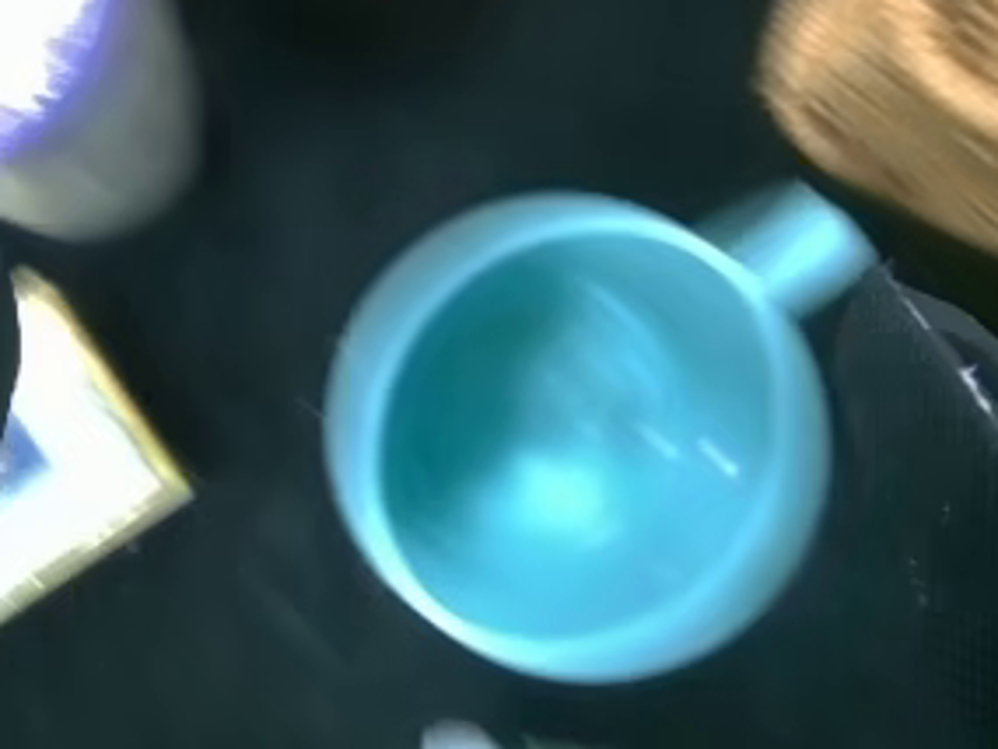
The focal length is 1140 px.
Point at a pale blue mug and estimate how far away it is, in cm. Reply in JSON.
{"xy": [579, 432], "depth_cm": 22.2}
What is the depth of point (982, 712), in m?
0.098
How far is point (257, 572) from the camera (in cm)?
28.9
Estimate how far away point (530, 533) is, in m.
0.217
